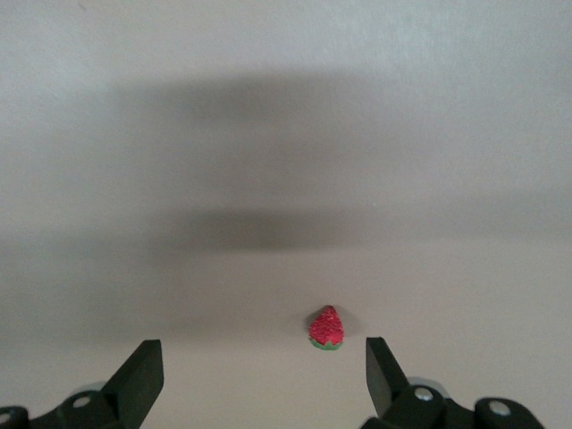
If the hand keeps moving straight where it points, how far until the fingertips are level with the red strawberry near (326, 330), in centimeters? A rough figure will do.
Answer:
Close to 13 cm.
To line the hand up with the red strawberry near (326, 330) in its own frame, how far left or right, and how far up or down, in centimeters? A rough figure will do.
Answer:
You'd move 5 cm right and 6 cm down.
